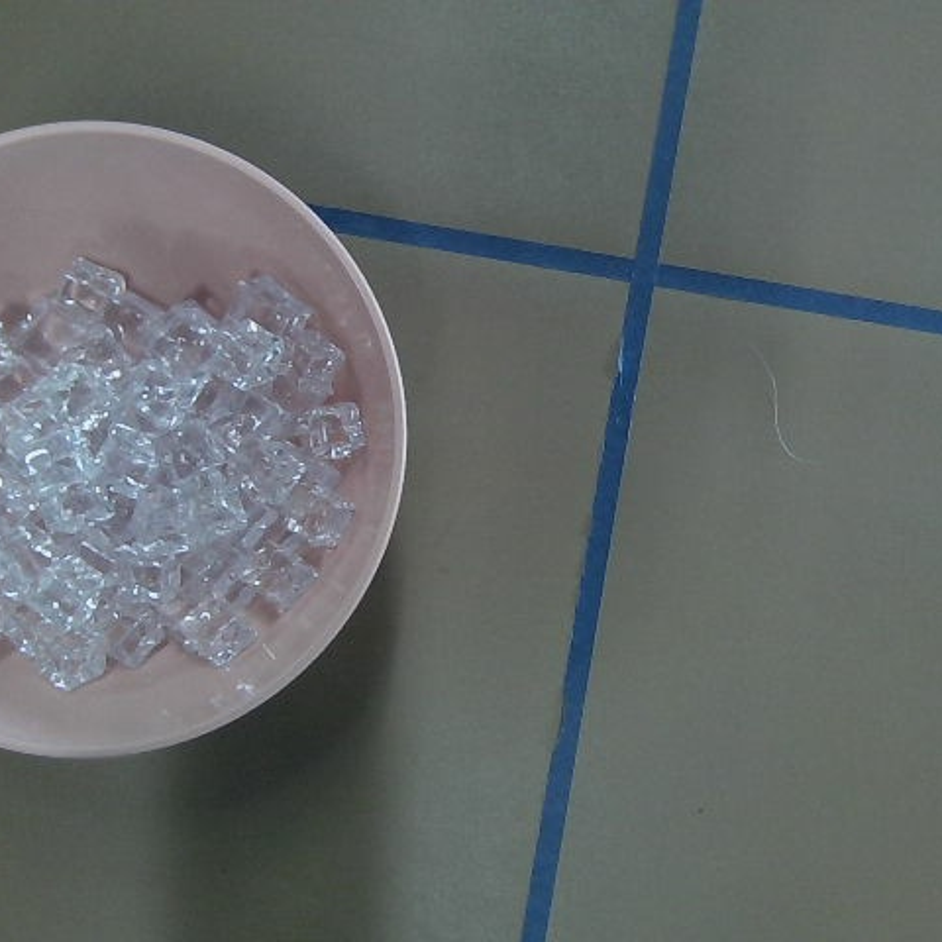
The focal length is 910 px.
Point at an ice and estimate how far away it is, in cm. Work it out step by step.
Position in the image: (134, 491)
Opposite edges: (99, 265), (158, 647)
Span in the image = sqrt((158 - 99)^2 + (647 - 265)^2) = 387 px
Physical span ≈ 14.9 cm
Distance = focal length * physical span / span in the image = 910 * 14.9 / 387 = 35.0 cm
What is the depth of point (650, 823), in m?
0.381
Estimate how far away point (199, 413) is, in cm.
33.7
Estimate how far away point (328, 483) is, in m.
0.353
